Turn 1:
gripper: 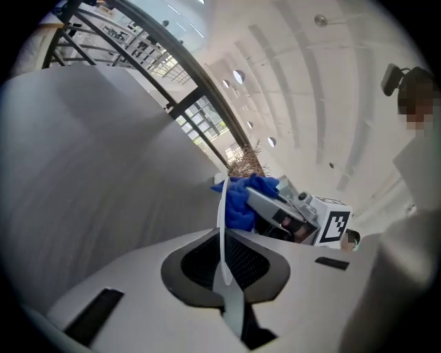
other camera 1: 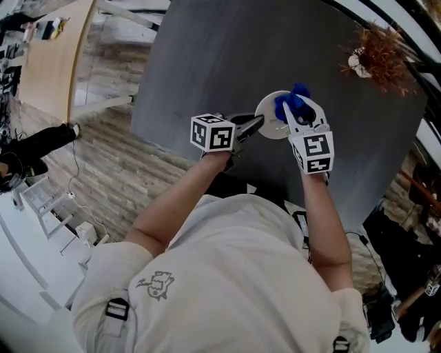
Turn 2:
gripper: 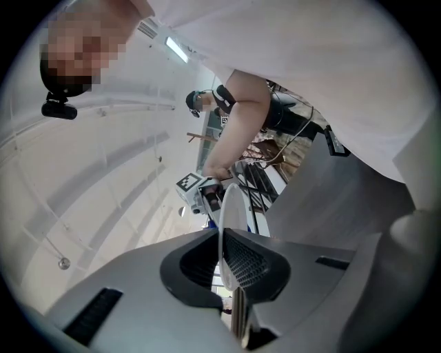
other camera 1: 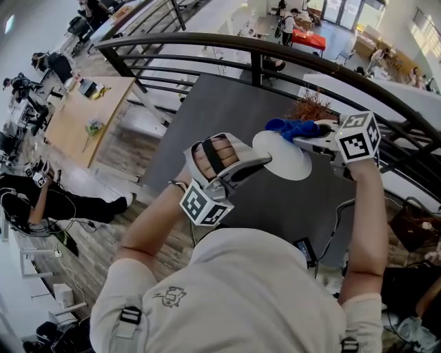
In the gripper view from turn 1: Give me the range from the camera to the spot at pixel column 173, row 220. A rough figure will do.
roughly 22 cm
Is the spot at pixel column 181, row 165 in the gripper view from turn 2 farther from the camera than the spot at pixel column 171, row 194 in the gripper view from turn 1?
yes
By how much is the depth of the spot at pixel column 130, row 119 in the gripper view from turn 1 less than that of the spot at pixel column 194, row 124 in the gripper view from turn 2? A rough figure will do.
364 cm
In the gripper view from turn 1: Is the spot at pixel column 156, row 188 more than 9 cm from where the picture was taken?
yes
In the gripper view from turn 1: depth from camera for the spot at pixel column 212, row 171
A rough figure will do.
roughly 57 cm
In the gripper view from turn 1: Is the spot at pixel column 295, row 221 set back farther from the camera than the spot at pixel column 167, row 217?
no
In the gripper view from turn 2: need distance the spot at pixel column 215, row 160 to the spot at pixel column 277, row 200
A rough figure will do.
roughly 76 cm
